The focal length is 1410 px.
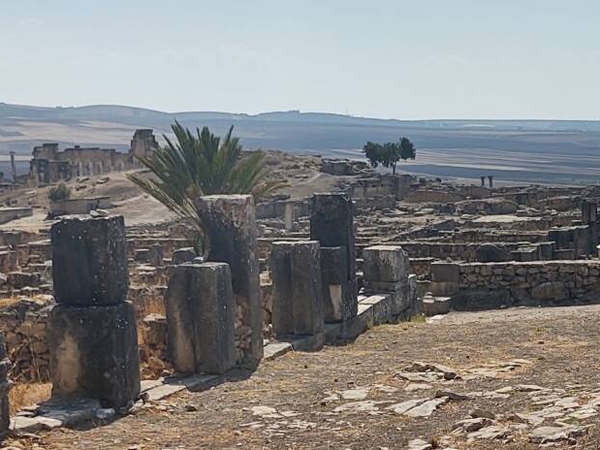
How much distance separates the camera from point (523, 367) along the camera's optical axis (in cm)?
1087

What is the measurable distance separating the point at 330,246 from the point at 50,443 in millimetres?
5733

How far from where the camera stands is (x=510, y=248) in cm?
2238

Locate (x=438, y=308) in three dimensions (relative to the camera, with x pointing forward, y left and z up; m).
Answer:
(16.38, -1.60, -0.97)

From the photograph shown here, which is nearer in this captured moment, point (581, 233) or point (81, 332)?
point (81, 332)

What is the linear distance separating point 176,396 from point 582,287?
25.4ft

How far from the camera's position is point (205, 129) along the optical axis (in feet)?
114

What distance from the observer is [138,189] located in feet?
204

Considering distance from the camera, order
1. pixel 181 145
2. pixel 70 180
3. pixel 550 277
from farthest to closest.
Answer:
pixel 70 180
pixel 181 145
pixel 550 277

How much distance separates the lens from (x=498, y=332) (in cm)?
1350

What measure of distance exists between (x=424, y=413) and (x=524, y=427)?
99 cm

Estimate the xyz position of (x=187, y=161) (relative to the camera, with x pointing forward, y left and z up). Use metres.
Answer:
(33.71, 2.56, 1.48)

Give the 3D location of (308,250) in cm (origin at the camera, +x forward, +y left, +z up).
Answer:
(1316, -9, -24)

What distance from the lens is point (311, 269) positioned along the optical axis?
1300 cm

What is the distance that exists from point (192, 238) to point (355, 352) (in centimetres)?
1736

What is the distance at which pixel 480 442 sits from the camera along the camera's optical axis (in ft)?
26.4

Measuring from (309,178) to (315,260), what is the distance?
165ft

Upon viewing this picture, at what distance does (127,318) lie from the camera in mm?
9813

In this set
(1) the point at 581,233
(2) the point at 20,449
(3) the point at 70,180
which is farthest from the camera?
(3) the point at 70,180

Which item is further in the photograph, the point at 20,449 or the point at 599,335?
the point at 599,335

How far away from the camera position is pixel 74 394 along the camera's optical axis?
9.70 m

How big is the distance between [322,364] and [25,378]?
2.55m

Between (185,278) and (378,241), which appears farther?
(378,241)
